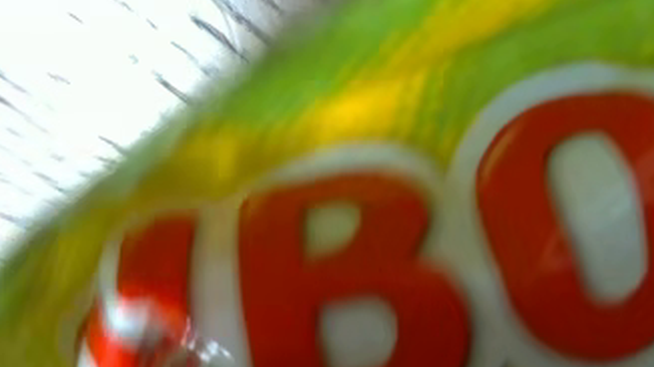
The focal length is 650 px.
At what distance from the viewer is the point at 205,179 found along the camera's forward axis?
10.7 centimetres

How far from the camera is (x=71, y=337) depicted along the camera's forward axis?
13.0 cm

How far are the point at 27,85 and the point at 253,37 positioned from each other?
3.8cm

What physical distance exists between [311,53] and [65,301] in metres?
0.069

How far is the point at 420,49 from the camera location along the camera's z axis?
8.8 cm

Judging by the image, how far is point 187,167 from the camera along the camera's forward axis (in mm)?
110

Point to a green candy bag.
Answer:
[484,227]

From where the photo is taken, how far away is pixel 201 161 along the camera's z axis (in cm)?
10.8

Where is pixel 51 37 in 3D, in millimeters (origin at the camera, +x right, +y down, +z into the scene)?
(-40, -22, 104)

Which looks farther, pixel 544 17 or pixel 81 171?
pixel 81 171

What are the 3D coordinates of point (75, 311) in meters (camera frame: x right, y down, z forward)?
(-0.045, 0.023, 0.128)

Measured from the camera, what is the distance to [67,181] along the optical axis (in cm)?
11.9

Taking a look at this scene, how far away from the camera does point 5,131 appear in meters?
0.115

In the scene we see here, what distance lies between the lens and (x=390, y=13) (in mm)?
90

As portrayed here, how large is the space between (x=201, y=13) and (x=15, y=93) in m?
0.035

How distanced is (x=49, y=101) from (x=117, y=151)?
1.2cm
